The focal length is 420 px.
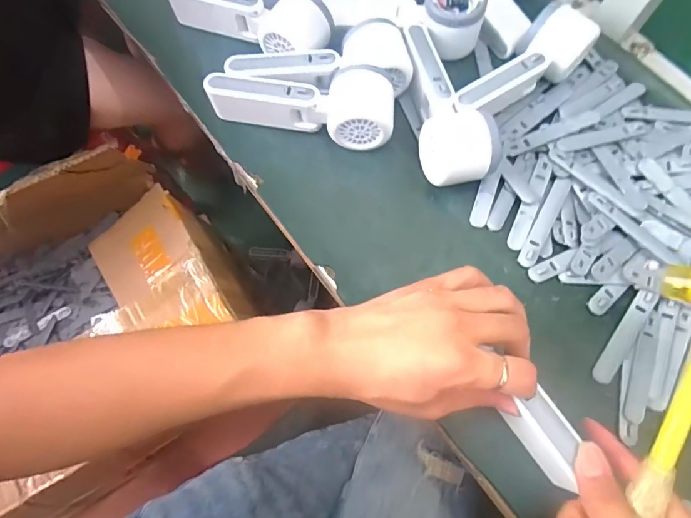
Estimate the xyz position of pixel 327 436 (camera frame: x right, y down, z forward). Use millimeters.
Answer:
(-22, 210, 500)

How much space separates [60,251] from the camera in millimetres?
705

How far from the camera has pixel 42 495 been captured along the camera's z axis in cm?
50.8

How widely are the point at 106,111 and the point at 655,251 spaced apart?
742mm

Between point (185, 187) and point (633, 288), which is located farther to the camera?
point (185, 187)

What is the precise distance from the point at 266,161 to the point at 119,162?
262mm

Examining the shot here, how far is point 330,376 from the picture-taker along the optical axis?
0.896 ft

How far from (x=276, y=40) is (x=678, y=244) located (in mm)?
407

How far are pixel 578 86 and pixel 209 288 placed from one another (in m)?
0.488

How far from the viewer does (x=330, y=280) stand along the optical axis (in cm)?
36.2

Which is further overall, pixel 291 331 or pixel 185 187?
pixel 185 187

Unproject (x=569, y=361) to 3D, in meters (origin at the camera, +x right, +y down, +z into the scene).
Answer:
(0.192, 0.088, 0.362)

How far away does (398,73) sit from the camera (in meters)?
0.393

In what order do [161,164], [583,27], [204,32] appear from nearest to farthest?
[583,27] < [204,32] < [161,164]

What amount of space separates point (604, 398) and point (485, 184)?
20.5 centimetres

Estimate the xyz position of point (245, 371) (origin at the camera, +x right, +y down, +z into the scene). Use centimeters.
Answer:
(-6.4, 7.2, 27.0)

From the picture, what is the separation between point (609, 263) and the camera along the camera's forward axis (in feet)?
1.198

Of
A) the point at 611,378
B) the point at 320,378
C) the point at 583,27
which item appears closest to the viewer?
the point at 320,378

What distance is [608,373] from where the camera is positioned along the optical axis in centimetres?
34.5

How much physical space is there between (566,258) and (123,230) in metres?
0.598

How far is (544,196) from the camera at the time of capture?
38.6 centimetres

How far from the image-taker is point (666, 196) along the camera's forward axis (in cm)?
38.0

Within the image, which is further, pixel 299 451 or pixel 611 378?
pixel 299 451
